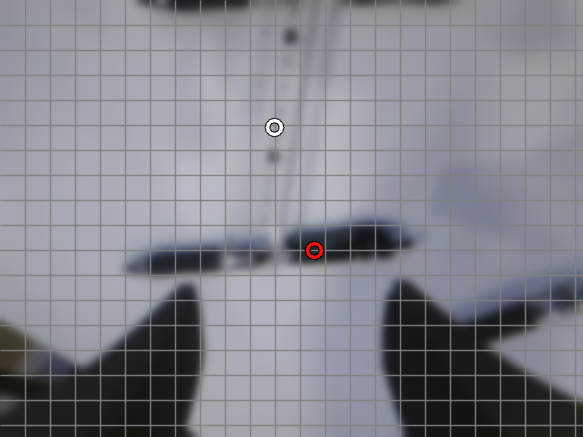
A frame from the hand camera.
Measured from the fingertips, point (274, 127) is 4.0 inches away.
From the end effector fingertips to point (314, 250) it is 3.5 inches.
